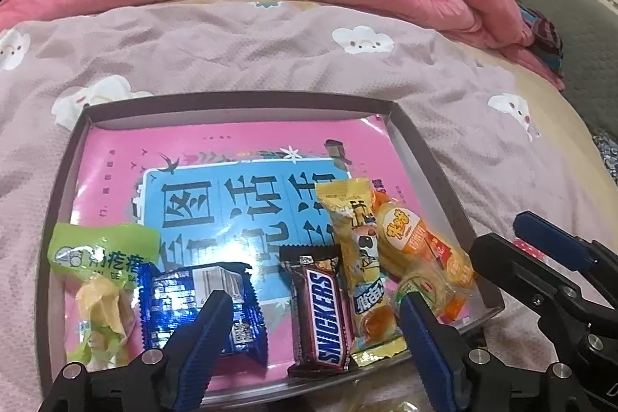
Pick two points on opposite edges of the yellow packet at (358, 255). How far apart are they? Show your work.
Physical size ≈ 10.4 cm
Edge pixels: (341, 180), (378, 344)
Size in the image = √((378 − 341)² + (344 − 180)²) = 168 px
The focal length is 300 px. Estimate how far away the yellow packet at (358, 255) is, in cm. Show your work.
Distance from the camera = focal length × physical size ÷ size in the image = 300 × 10.4 ÷ 168 = 18.6 cm
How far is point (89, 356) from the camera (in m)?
0.110
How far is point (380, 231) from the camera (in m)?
0.202
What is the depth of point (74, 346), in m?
0.124
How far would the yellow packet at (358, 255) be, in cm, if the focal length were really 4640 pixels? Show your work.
Distance from the camera = focal length × physical size ÷ size in the image = 4640 × 10.4 ÷ 168 = 287.2 cm
